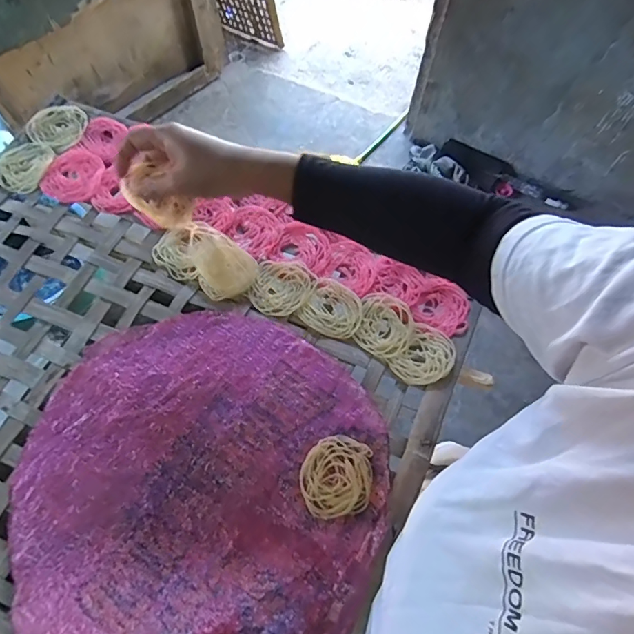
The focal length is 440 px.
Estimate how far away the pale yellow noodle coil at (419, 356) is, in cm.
47.8
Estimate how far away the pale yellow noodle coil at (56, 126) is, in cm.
59.4
